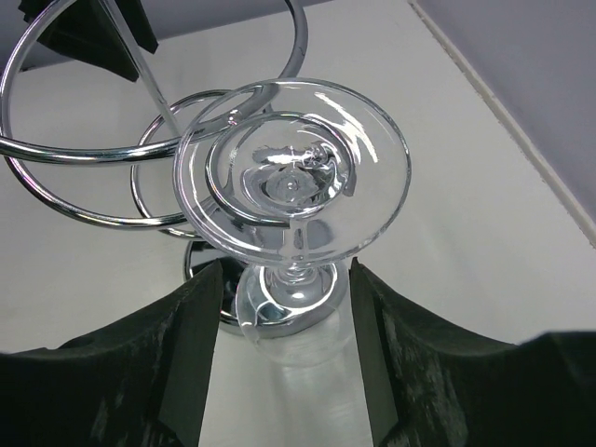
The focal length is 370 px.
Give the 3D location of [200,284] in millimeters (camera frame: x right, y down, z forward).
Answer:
(-33, 20, 121)

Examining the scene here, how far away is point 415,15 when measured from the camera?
0.554 metres

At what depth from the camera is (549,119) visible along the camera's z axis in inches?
14.75

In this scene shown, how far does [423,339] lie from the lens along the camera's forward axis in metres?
0.074

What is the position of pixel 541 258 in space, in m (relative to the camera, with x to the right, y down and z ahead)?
(0.217, 0.030, 0.326)

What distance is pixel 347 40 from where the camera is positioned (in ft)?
1.756

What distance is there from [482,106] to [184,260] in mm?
384

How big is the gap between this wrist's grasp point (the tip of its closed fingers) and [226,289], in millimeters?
186

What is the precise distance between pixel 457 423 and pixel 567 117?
1.313 feet

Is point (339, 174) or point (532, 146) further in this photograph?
point (532, 146)

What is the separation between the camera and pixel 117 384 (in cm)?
6.4

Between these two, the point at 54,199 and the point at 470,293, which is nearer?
the point at 54,199

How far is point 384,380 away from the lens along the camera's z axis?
0.300 ft

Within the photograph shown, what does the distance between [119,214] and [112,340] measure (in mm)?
363

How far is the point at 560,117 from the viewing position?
1.180ft

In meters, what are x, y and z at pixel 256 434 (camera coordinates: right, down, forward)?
(-0.033, 0.158, 0.274)

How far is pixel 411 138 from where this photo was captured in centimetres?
41.9

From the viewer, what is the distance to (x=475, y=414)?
0.168 ft

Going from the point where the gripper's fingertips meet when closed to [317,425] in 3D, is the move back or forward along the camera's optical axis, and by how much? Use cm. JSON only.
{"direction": "forward", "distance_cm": 12.4}

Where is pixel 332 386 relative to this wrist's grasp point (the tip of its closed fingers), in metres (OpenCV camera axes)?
(0.032, 0.107, 0.138)

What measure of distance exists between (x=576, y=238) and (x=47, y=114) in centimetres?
66.1

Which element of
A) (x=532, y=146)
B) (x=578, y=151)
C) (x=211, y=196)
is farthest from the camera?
(x=532, y=146)

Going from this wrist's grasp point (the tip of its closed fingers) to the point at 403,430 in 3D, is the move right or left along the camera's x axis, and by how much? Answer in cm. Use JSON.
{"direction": "right", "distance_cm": 2.8}

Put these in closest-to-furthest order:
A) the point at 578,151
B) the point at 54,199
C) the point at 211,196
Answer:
the point at 211,196
the point at 54,199
the point at 578,151

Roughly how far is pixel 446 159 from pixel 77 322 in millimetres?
406

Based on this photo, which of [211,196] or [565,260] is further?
[565,260]

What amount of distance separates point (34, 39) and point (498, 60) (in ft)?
1.503
